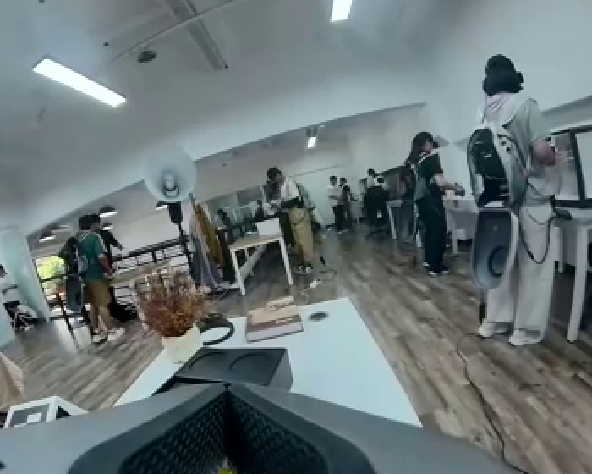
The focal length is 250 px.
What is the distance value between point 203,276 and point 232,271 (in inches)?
24.87

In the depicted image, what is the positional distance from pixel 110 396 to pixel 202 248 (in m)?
2.330

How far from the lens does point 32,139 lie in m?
3.034

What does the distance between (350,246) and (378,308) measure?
293.2 centimetres

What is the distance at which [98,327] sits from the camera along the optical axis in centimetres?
274.1

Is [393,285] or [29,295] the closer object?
[393,285]

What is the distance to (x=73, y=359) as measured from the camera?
2.106 m

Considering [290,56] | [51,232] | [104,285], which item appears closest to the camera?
[104,285]

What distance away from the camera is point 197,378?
0.389 meters

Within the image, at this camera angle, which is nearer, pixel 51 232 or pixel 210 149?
pixel 210 149

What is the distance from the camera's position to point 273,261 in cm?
553.4

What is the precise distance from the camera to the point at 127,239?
499.4cm

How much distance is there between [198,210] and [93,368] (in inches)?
97.53

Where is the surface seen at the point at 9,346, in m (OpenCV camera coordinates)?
(-5.170, 1.975, 2.564)

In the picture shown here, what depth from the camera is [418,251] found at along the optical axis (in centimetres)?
399.6

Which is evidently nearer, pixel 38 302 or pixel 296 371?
pixel 296 371

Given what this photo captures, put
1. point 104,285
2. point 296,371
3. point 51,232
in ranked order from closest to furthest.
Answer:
point 296,371 < point 104,285 < point 51,232

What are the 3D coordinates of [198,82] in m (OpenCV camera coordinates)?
(-1.406, -2.493, 3.552)

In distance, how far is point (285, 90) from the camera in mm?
3606

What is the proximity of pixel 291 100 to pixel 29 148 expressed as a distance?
5.019 metres

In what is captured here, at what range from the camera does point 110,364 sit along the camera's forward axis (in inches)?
78.56

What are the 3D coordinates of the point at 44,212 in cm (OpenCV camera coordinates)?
(-523.7, -67.5, 379.5)

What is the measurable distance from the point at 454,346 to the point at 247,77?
13.444ft
